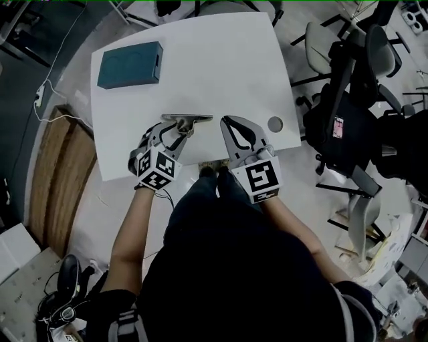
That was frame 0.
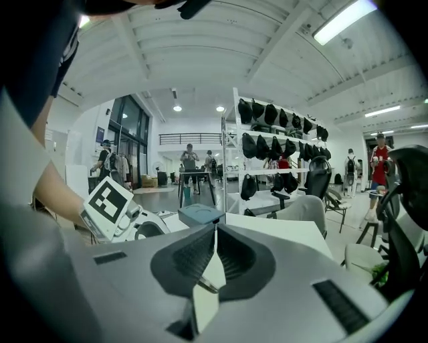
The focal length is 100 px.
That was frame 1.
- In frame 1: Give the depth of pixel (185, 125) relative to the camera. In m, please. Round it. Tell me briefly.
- Looking through the camera, pixel (185, 125) is about 6.0 m away.
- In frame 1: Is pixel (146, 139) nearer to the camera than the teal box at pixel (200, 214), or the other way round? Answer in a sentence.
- Depth-wise, of the teal box at pixel (200, 214) and pixel (146, 139), the nearer is the teal box at pixel (200, 214).
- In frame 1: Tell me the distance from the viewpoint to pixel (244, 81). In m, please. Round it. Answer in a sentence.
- From where the picture was taken, pixel (244, 81) is about 1.6 m away.
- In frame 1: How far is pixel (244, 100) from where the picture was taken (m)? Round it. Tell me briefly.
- Looking through the camera, pixel (244, 100) is about 1.0 m away.
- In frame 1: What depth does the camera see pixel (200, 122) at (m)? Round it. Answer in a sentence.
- By my estimate, pixel (200, 122) is 6.1 m from the camera.
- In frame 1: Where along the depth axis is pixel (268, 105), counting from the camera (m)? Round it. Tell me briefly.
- The range from the camera to pixel (268, 105) is 1.0 m.
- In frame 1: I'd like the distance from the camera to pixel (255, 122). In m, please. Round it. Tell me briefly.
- The scene depth at pixel (255, 122) is 1.2 m.
